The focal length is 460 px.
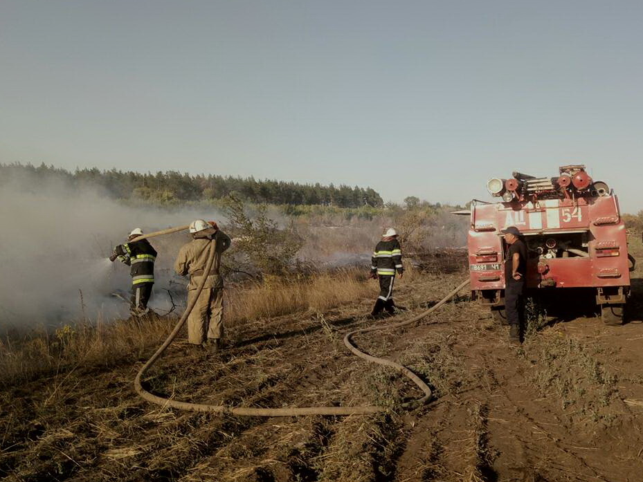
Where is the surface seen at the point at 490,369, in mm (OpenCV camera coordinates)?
(2097, 1599, 5772)

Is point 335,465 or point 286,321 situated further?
point 286,321

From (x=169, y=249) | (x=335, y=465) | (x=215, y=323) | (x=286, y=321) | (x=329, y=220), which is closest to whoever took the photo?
(x=335, y=465)

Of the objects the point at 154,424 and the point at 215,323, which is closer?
the point at 154,424

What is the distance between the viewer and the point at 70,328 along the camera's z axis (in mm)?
7421

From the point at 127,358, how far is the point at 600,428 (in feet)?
18.7

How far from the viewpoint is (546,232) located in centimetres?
780

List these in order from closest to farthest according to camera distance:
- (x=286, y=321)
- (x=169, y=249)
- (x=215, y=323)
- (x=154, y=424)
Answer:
(x=154, y=424)
(x=215, y=323)
(x=286, y=321)
(x=169, y=249)

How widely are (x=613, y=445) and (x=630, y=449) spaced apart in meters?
0.11

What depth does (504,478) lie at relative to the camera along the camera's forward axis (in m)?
3.18

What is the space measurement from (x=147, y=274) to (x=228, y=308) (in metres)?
1.88

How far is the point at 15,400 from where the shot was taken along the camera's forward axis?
188 inches

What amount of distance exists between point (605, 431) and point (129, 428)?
406cm

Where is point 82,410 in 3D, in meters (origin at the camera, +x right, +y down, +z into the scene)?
(-2.32, 1.65, 4.49)

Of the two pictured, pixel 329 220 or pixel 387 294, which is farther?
pixel 329 220

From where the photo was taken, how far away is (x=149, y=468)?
11.0ft

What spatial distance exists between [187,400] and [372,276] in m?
5.47

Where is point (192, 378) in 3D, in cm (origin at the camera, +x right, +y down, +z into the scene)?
(-153, 163, 547)

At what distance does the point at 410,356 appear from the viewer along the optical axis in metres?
6.21

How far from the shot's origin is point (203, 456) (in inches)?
141

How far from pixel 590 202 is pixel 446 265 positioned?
11.8m

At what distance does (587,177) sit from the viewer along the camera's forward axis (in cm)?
731

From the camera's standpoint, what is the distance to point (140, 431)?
159 inches
